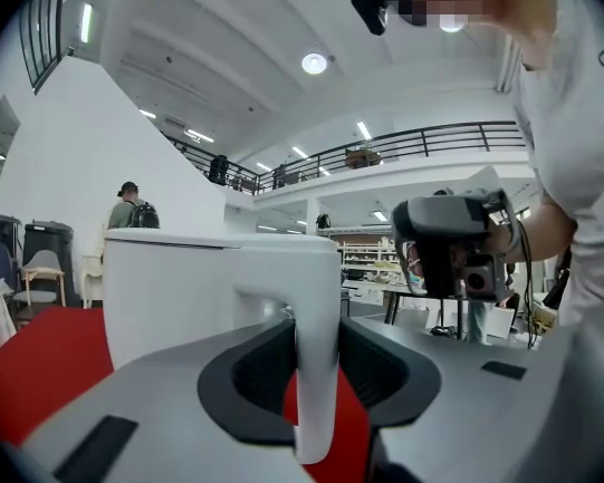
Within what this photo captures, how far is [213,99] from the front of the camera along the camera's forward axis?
3699 mm

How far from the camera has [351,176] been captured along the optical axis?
3.413 meters

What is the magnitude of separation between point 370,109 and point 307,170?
7.678 ft

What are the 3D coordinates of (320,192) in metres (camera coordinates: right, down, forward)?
(0.438, -1.167, 3.871)

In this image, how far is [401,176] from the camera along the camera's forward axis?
2901mm

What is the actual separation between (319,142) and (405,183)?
3167 mm

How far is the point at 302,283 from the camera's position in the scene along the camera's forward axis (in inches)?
3.35

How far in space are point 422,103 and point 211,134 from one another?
6320 millimetres

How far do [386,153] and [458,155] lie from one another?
1.632 meters

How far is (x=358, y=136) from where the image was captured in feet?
14.281

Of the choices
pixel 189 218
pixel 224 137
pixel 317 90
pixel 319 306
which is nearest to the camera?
pixel 319 306

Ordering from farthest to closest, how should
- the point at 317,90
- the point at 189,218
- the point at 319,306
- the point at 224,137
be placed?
the point at 224,137
the point at 317,90
the point at 189,218
the point at 319,306

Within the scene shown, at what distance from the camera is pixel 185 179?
7.848 feet

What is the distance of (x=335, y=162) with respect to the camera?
4.054 metres

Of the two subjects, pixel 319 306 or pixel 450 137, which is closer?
pixel 319 306

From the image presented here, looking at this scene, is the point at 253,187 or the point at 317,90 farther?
the point at 253,187

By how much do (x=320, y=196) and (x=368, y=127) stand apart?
257.3cm

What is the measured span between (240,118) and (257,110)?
2.011 feet

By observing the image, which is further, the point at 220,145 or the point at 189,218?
the point at 220,145

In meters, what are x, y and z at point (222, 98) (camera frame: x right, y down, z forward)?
(-2.315, -3.991, 3.714)

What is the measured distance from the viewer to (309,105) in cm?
388.2

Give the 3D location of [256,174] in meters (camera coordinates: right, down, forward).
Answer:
(-1.544, -2.222, 5.353)

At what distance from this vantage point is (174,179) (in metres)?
2.239
